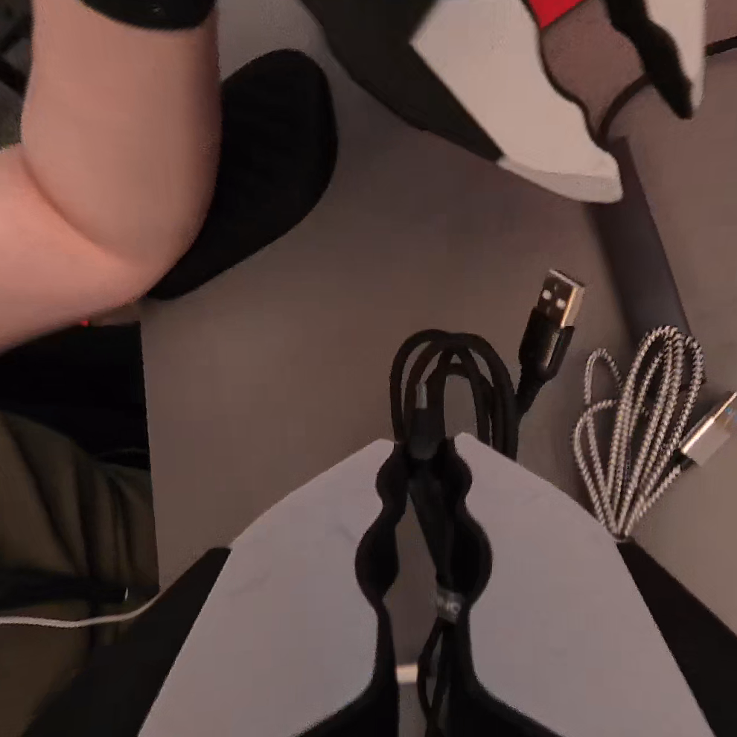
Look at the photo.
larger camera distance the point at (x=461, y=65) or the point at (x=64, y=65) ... point at (x=64, y=65)
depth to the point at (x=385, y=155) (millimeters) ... 376
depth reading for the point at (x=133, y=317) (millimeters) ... 744
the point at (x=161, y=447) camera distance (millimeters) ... 412
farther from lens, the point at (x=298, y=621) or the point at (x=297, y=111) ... point at (x=297, y=111)
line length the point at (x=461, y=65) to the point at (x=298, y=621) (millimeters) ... 147
